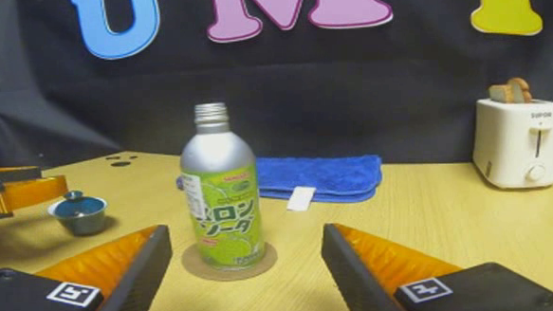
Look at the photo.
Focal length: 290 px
Q: If someone blew on the teacup from the side facing away from the middle of the photo, which way would it drift in the image, left or right?
A: right
Q: Between the teacup and the image centre, which has the smaller pixel x-coordinate, the centre or the object?
A: the object
